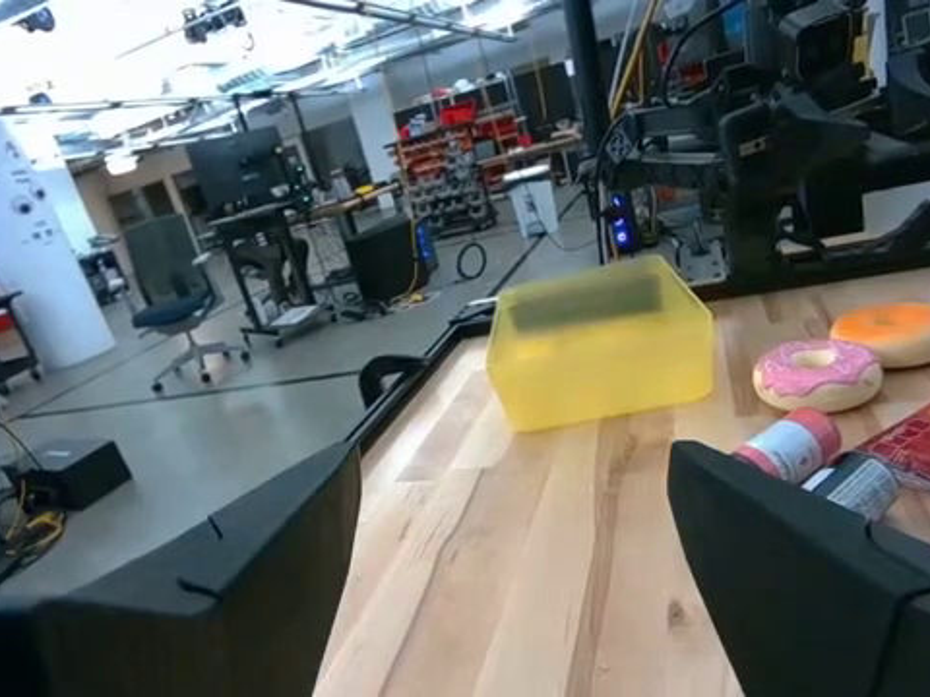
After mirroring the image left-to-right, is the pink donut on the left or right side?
left

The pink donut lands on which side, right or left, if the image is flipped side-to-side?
left

